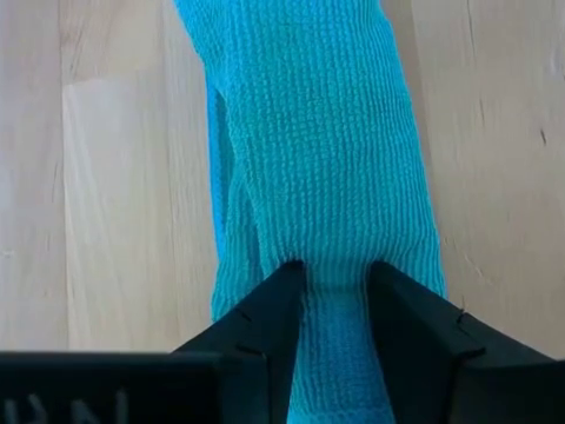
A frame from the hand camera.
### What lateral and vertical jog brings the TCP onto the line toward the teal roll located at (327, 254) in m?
0.003 m to the left, 0.010 m up

